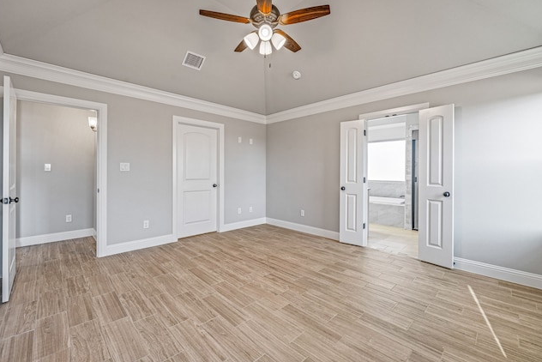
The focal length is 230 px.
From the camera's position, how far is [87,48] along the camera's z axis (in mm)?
2879

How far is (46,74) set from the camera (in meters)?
2.92

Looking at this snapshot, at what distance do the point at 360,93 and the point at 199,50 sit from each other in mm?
2685

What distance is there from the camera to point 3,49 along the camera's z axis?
2583mm

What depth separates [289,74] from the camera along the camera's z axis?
4.08 meters

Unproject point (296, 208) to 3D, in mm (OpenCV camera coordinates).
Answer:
(552, 610, 4951)

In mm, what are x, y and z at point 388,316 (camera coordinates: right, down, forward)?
(1030, 1188, 1973)

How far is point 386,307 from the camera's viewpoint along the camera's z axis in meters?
2.12

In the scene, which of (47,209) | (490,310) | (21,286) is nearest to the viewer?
(490,310)

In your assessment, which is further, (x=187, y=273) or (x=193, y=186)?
(x=193, y=186)

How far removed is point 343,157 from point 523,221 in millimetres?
2332

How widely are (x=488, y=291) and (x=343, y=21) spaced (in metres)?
3.58

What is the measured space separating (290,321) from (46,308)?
2.24m

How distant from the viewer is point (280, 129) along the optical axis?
5.30 m

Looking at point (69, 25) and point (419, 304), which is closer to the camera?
point (419, 304)

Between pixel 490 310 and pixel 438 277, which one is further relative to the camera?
pixel 438 277

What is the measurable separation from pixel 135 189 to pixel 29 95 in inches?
66.3

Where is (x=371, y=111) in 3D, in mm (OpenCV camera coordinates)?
(1686, -1158, 3787)

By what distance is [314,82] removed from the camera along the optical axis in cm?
401

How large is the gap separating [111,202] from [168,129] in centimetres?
149

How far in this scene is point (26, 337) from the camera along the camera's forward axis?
1700mm

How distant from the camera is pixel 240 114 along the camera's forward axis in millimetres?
5062

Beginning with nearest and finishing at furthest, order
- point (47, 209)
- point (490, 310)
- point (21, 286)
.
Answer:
point (490, 310) < point (21, 286) < point (47, 209)
